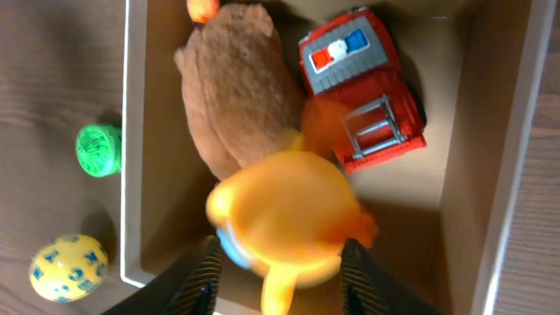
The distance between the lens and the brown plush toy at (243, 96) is fifteen centimetres.
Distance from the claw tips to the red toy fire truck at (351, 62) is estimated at ten centimetres.
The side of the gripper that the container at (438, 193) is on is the right.
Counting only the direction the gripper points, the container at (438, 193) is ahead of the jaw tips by ten centimetres.
